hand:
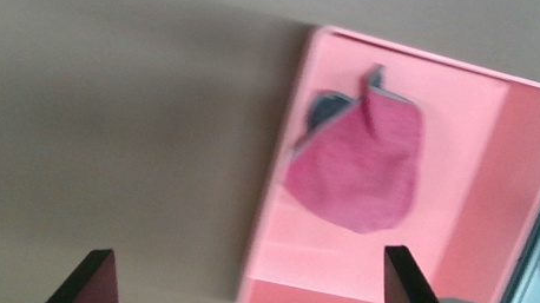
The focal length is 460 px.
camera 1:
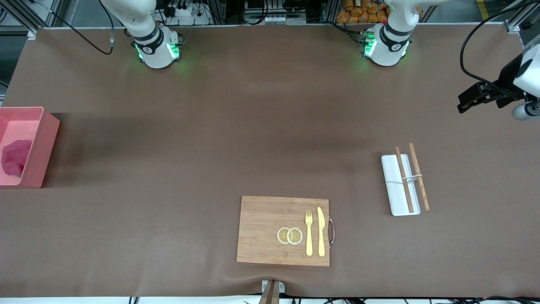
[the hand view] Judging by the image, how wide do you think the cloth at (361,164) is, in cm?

15.1 cm.

